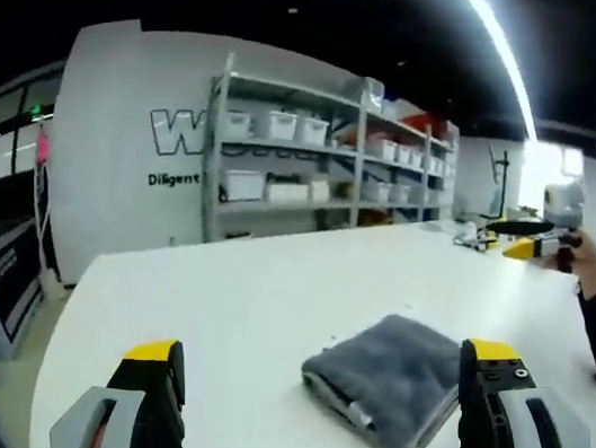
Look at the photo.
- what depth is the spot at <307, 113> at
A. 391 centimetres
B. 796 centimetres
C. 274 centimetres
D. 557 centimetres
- C.
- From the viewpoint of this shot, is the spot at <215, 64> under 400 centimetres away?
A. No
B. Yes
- B.
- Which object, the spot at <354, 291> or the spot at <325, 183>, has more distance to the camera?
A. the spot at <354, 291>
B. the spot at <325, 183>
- B.
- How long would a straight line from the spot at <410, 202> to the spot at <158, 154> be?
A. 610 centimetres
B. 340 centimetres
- B.
